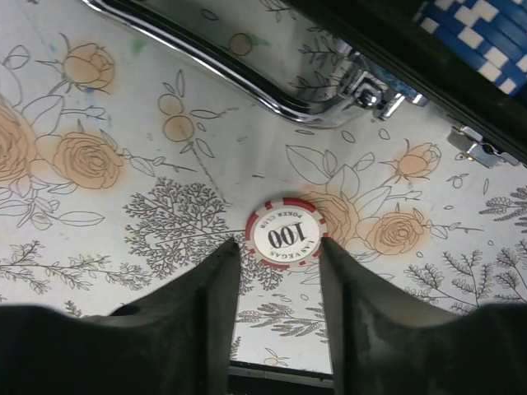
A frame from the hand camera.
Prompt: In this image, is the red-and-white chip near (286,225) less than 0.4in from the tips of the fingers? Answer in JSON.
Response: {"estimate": false}

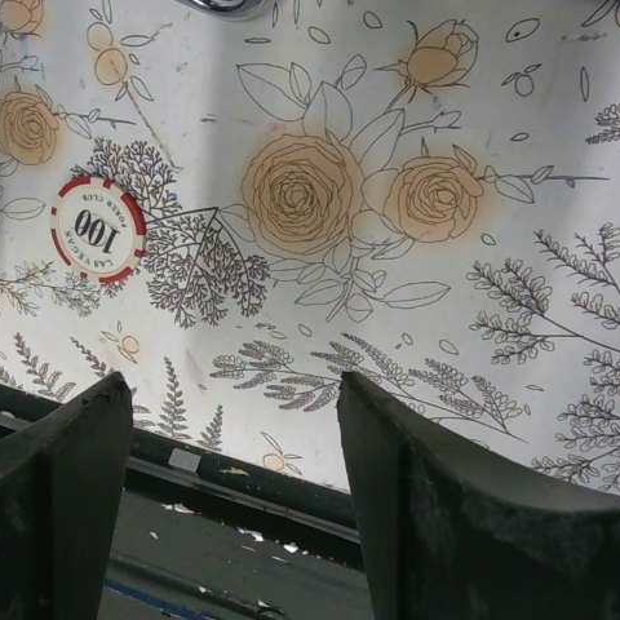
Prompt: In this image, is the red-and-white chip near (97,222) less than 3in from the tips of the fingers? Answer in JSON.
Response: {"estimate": false}

